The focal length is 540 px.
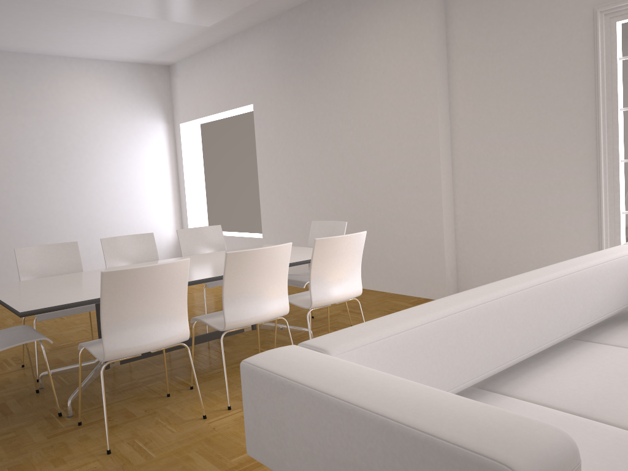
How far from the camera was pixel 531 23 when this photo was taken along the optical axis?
15.5ft

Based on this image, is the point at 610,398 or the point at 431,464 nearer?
the point at 431,464

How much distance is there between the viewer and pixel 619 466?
1.38 metres

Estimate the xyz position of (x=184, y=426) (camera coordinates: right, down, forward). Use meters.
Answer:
(-0.71, 1.11, 2.99)

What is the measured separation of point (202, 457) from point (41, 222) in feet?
22.6

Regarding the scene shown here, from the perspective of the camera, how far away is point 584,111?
4.46m

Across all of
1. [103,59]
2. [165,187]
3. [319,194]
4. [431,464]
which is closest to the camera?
[431,464]

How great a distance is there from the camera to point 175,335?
2.96 metres

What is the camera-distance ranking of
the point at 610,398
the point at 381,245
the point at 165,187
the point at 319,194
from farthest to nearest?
the point at 165,187
the point at 319,194
the point at 381,245
the point at 610,398

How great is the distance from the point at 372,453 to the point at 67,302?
2.44 meters

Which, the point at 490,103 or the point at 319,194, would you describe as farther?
the point at 319,194

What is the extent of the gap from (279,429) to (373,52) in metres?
5.25

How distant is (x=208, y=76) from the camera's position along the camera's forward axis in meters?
8.65

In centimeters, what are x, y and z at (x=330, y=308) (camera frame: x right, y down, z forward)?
(16, 86, 551)

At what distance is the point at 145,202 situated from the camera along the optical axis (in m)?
9.43

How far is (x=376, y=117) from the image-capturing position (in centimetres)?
598

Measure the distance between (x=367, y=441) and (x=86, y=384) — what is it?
9.42 feet

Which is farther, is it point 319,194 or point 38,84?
point 38,84

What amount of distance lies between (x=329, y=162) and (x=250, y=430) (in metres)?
5.42

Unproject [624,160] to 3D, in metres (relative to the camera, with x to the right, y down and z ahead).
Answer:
(2.46, -0.50, 4.31)

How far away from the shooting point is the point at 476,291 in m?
1.99

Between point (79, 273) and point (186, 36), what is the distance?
4.90 metres

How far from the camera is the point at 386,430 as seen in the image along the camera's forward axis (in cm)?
101
